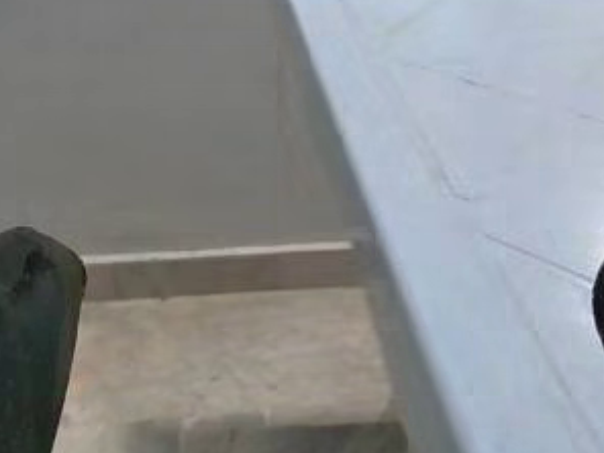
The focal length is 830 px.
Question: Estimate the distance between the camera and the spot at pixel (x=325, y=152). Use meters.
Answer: Roughly 0.391 meters

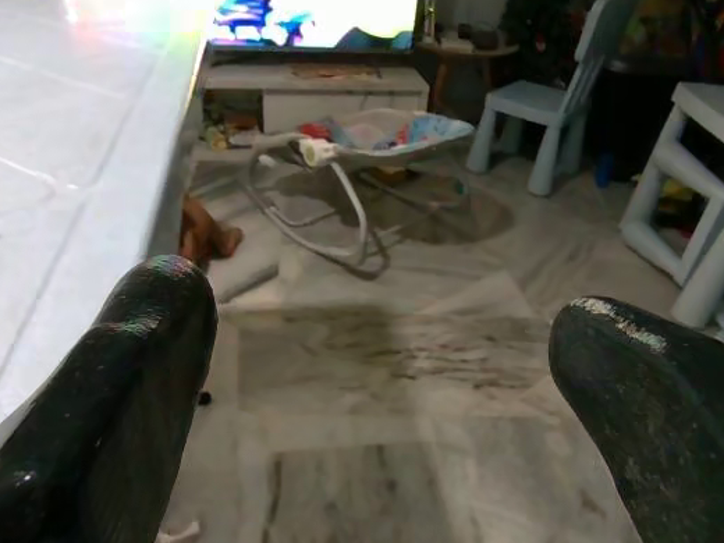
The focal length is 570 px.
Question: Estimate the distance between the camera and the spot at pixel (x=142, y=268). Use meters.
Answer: Roughly 0.094 meters

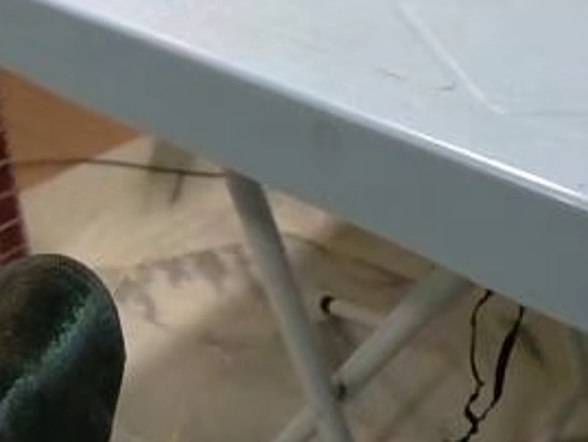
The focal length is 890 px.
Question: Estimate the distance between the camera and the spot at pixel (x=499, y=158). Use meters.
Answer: Roughly 0.266 meters

